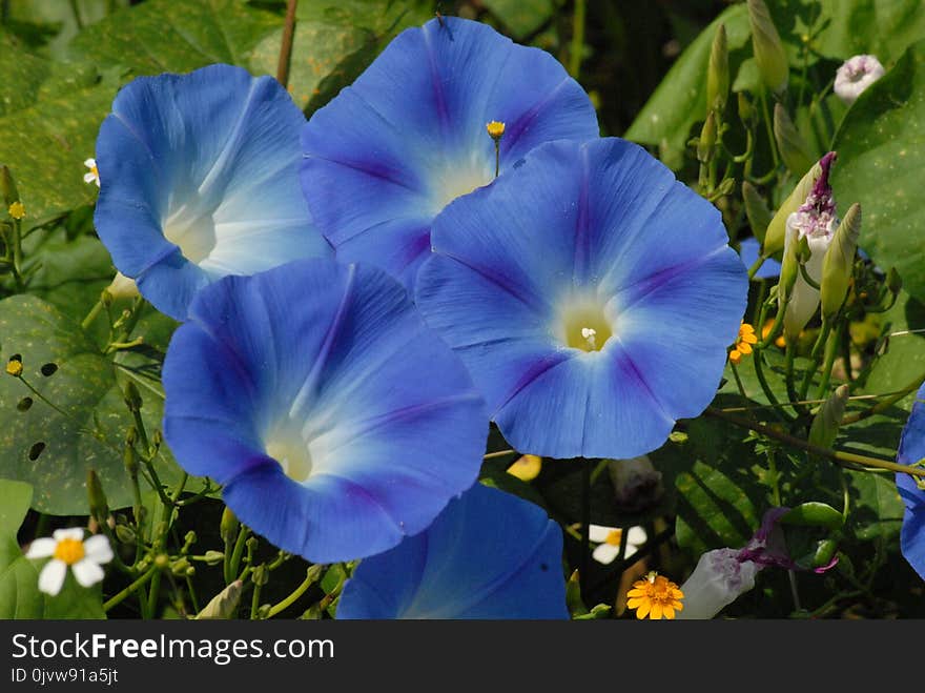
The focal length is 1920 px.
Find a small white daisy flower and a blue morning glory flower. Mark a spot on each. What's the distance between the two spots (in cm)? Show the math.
Small white daisy flower: pixel (70, 556), depth: about 45.3 cm
Blue morning glory flower: pixel (587, 299), depth: about 52.8 cm
Gap in the image plane: about 14.1 cm
Depth gap = 52.8 - 45.3 = 7.5 cm
Distance = sqrt(gap in the image plane^2 + depth gap^2) = sqrt(14.1^2 + 7.5^2) = 16.0 cm
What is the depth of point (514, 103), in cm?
56.2
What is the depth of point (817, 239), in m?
0.531
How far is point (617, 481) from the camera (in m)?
0.587
